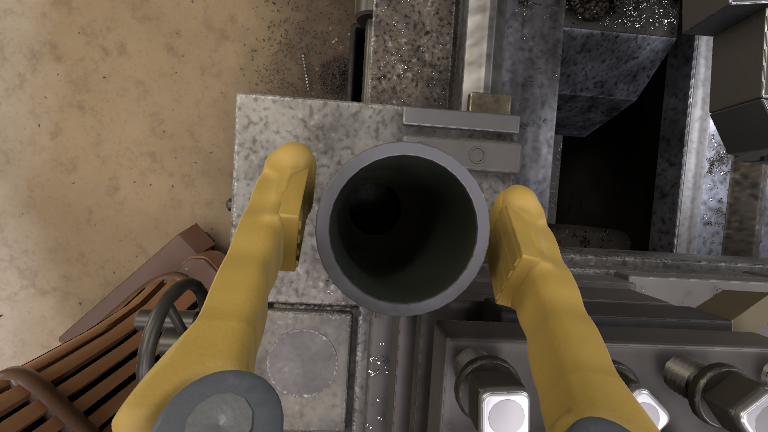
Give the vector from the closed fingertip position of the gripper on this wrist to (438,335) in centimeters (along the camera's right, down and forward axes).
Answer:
(1.6, 5.7, 1.3)

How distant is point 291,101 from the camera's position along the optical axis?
27.5 centimetres

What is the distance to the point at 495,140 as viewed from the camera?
27.9 centimetres

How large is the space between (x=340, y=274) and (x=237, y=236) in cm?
2.9

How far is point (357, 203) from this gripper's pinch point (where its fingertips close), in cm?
15.0

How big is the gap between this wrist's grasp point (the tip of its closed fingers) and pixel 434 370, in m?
0.076

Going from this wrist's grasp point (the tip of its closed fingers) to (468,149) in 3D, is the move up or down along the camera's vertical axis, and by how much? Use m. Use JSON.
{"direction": "up", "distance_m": 0.045}

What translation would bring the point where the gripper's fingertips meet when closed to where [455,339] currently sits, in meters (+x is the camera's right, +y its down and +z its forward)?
(0.021, 0.055, 0.003)

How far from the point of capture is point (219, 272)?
7.7 cm

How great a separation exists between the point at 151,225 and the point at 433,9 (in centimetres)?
117.7

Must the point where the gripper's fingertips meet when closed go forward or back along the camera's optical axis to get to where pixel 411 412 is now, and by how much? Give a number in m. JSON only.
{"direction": "forward", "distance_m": 0.065}

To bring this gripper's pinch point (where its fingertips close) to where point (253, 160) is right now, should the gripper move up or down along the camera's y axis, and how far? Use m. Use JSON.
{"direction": "up", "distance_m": 0.037}

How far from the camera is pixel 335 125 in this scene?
0.912ft

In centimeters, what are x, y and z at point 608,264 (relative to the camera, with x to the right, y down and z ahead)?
(19.1, 4.1, 30.0)

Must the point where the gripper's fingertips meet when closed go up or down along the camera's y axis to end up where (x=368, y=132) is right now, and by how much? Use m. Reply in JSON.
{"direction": "up", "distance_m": 0.060}

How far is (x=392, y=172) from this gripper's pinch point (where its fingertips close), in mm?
31

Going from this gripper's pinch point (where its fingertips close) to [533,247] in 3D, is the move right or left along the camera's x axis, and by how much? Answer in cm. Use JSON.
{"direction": "right", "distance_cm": 3.8}

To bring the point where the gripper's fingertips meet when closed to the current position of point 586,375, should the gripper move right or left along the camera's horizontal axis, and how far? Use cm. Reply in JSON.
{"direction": "right", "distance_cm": 3.5}

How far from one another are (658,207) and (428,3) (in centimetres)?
35.5

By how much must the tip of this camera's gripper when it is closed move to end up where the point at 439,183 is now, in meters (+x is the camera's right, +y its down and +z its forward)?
(0.012, -0.005, -0.012)
